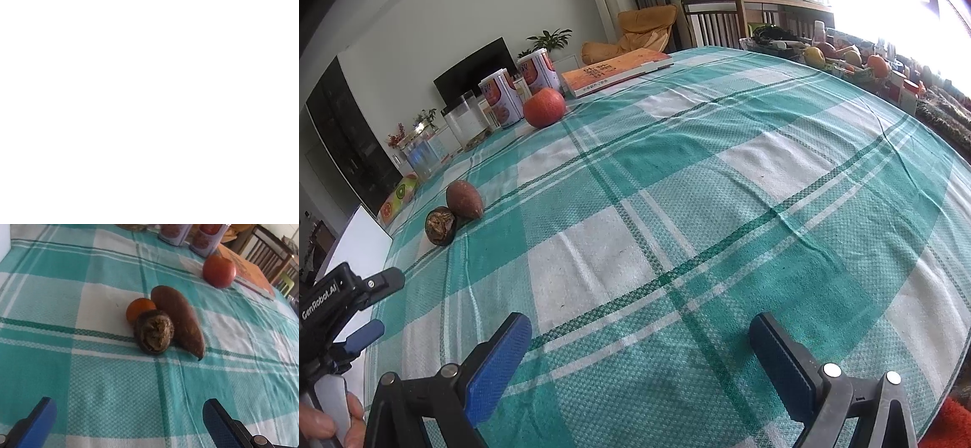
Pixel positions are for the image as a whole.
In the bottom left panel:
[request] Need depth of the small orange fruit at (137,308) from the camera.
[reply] I'd estimate 18.8 cm.
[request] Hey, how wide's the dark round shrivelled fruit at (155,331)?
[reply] About 4.0 cm across.
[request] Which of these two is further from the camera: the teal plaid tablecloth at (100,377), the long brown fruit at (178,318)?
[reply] The long brown fruit is the more distant one.
